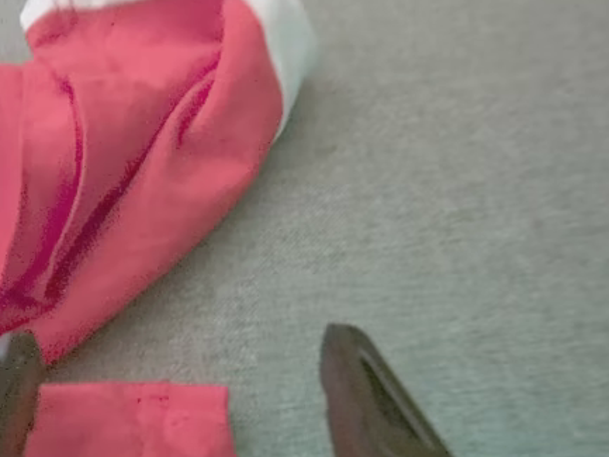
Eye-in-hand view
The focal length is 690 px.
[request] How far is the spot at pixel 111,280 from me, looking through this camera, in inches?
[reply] about 6.1 in
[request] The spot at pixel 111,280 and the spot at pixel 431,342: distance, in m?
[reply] about 0.071 m
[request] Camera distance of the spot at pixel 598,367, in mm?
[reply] about 151 mm
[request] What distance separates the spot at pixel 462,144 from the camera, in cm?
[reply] about 19.5 cm
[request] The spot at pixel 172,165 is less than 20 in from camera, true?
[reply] yep
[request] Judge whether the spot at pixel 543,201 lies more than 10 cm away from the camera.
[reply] yep
